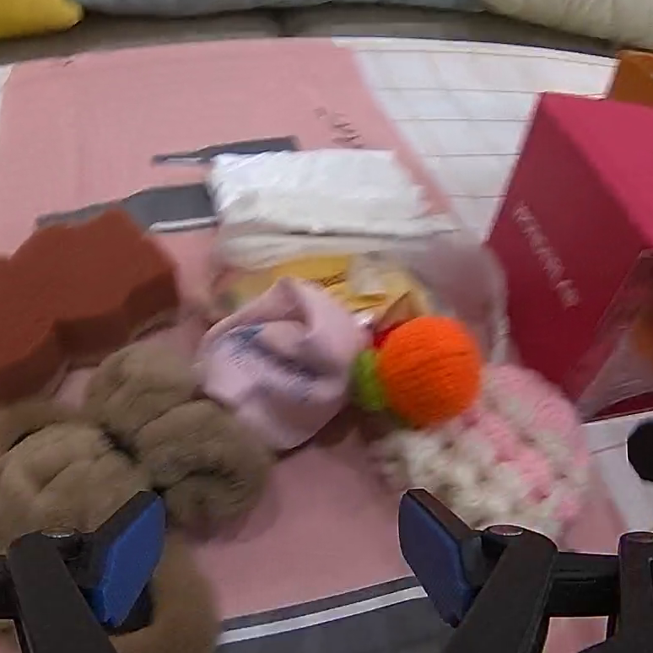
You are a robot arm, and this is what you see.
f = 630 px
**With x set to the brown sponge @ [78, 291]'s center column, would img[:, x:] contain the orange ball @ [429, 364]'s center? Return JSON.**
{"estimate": "yes"}

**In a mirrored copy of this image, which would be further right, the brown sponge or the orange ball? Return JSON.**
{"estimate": "the brown sponge"}

